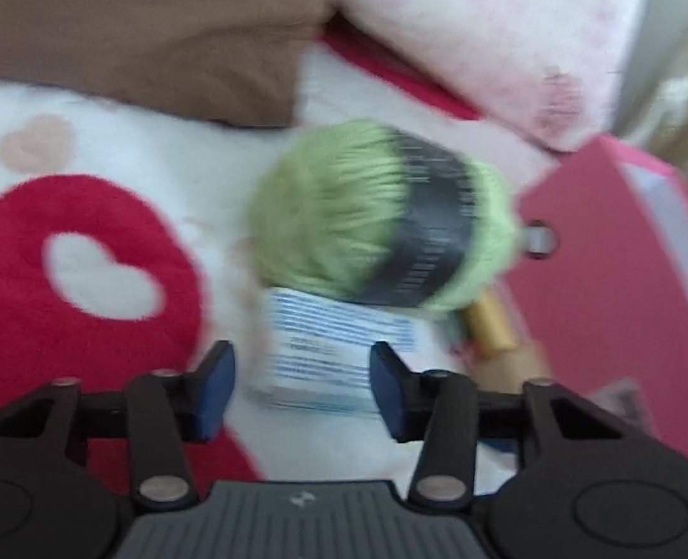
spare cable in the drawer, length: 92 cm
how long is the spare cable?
92 cm
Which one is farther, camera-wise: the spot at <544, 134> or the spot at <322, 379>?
The spot at <544, 134>
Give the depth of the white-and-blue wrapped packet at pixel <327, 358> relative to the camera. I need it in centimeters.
17.2 cm
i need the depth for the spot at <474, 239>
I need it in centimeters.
18.6 cm
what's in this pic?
A black two-fingered gripper over a patterned red and white cloth, with a green ball of yarn, a white packet with blue print and a pink folder-like item in front of it.
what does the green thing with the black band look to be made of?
It looks like soft yarn.
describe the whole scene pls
The view looks past a black gripper onto a white cloth with red and beige patterns, including a white heart shape. A light green yarn ball with a black label band sits behind a white and blue printed packet, with a pink folder or box-like item to the right. Brown fabric and a pale pinkish cushion-like item are at the top, and the image is a bit blurry.
